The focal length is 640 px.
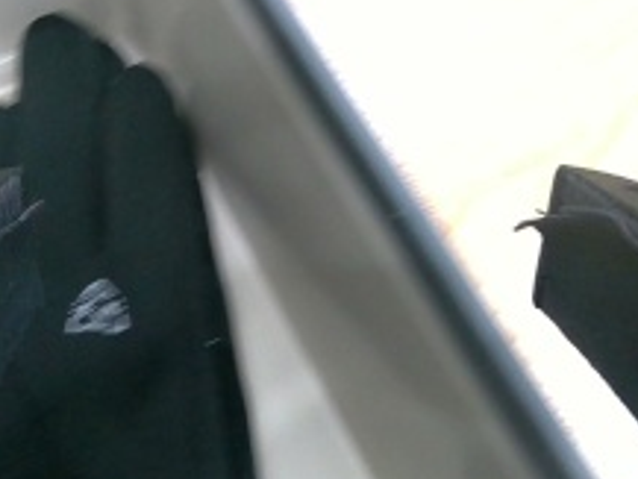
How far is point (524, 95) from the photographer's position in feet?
0.870

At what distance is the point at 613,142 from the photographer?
26.8 centimetres

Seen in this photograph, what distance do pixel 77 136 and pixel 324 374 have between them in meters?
0.112

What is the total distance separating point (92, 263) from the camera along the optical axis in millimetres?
194

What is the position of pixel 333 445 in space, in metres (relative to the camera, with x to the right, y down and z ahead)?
(0.004, 0.063, 0.199)

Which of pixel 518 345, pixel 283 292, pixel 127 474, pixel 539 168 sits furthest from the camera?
pixel 539 168

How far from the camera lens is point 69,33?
214mm

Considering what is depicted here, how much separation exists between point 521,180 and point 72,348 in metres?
0.172

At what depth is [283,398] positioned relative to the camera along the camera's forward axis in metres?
0.200

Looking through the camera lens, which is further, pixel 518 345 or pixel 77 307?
pixel 518 345

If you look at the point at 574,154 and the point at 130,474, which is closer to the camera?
the point at 130,474

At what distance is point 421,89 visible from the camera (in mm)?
253

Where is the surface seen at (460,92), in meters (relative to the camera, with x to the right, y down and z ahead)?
(0.055, -0.058, 0.258)

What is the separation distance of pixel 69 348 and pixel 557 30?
23.5 cm

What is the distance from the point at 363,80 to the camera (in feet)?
0.811

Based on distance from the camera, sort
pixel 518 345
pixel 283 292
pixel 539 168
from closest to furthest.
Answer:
1. pixel 283 292
2. pixel 518 345
3. pixel 539 168

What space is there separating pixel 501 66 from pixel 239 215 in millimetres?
132

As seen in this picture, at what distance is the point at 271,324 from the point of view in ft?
0.676

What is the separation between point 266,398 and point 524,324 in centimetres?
9.4

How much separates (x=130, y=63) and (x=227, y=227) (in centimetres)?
7.0

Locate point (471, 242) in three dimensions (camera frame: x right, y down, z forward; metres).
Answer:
(0.053, 0.001, 0.235)

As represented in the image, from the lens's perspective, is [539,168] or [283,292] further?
[539,168]

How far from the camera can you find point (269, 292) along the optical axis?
0.686ft
